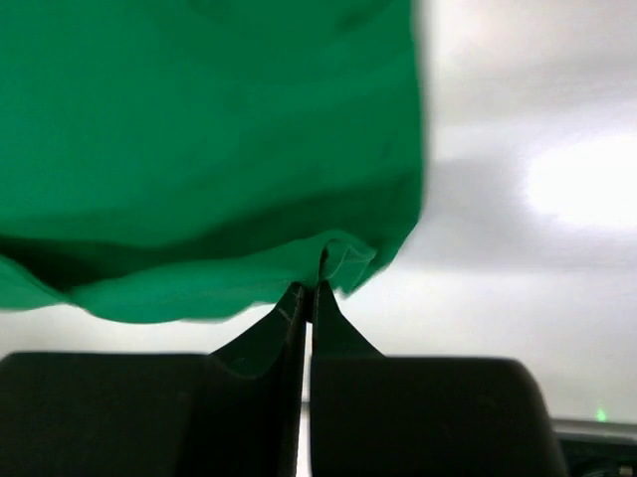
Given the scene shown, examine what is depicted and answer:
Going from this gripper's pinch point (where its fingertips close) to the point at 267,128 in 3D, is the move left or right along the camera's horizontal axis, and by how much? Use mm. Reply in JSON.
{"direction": "left", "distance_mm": 26}

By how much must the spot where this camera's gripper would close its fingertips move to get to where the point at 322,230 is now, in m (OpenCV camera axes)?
(0.003, -0.022, 0.083)

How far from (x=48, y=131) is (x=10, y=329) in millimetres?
230

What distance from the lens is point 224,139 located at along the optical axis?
21.3cm

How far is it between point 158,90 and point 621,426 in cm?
36.5

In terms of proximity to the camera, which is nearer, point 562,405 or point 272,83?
point 272,83

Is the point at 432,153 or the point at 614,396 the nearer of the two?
the point at 432,153

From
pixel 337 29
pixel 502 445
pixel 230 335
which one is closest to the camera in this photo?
pixel 502 445

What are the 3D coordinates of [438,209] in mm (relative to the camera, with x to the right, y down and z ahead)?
(61, -15, 214)

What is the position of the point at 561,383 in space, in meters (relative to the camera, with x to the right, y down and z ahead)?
(0.157, 0.099, 0.259)

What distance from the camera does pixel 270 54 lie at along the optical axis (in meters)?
0.186

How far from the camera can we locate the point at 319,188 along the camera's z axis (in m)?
0.219

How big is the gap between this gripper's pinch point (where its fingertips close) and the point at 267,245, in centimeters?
9.9

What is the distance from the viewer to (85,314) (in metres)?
0.322

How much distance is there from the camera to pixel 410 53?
0.582 ft

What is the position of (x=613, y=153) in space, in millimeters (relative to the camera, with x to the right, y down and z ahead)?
(135, -39, 182)

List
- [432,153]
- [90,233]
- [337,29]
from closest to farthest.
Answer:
[337,29] < [432,153] < [90,233]

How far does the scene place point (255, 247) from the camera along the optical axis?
24.5cm

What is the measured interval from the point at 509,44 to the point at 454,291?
0.451 ft

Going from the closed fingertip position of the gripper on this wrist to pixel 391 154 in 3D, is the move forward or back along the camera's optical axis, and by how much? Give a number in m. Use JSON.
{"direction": "forward", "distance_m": 0.054}

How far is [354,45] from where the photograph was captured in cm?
17.7

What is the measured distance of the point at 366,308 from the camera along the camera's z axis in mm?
259

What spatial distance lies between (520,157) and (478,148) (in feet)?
0.068

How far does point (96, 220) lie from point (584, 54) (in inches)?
11.32

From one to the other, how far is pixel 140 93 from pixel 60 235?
12.8cm

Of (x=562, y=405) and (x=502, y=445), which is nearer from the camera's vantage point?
(x=502, y=445)

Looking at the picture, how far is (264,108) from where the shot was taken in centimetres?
20.1
